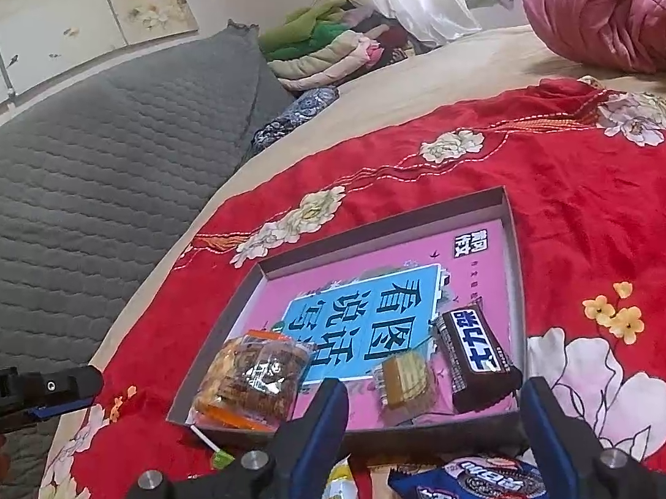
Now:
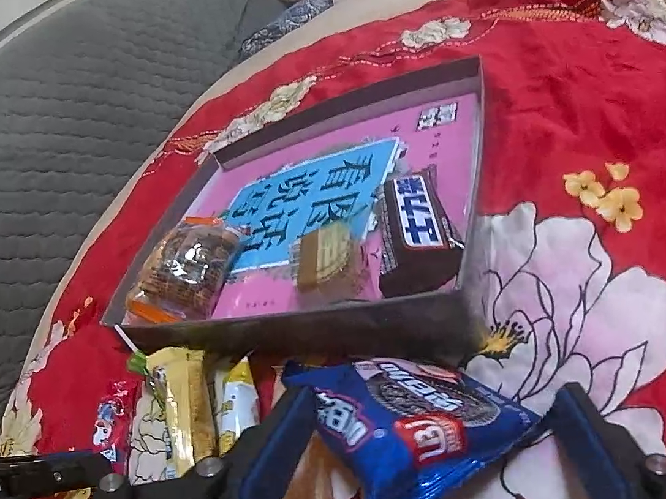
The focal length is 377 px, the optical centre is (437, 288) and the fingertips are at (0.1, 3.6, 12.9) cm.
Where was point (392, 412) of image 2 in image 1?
[479, 497]
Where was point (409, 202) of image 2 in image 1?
[469, 335]
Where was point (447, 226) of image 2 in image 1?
[502, 354]
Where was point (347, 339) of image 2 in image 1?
[432, 444]
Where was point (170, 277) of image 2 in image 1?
[249, 388]
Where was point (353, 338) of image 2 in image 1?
[437, 443]
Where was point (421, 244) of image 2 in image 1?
[484, 370]
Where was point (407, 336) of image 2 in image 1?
[479, 439]
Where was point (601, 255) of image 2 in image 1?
[615, 365]
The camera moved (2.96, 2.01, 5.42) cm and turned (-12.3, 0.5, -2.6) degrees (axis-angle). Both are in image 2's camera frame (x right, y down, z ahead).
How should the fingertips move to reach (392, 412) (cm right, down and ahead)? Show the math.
In image 1: (479, 497)
Lens distortion: too large to triangulate
Depth by eye ≈ 10.1 cm
Right of the camera ≈ -1.3 cm
Down from the camera ≈ 3.5 cm
From the fingertips = (right, down, depth) - fingertips = (-1.3, 3.5, 10.1) - (0.1, 3.6, 12.9) = (-1.4, -0.1, -2.8) cm
Between the fingers? maybe
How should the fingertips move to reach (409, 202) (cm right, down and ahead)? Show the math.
In image 1: (469, 335)
Lens distortion: small
With the camera's turn undone = (469, 335) rotated by (12.3, -0.5, 2.6) degrees = (465, 255)
Parallax in x = 465 - 409 = 56 px
Pixels from centre = 465 - 437 = 28 px
Depth = (focal length × move right - pixels from centre × move ahead) / parallax = (377 × 2.96 - 28 × 5.42) / 56 = (1115.92 - 151.76) / 56 = 964.16 / 56 = 17.2 cm
Right of the camera = (x - centre x) × depth / focal length = (409 - 437) × 17.2 / 377 = -1.3 cm
Down from the camera = (y - centre y) × depth / focal length = (202 - 288) × 17.2 / 377 = -3.9 cm
From the fingertips = (right, down, depth) - fingertips = (-1.3, -3.9, 17.2) - (0.1, 3.6, 12.9) = (-1.4, -7.5, 4.3) cm
Between the fingers? no
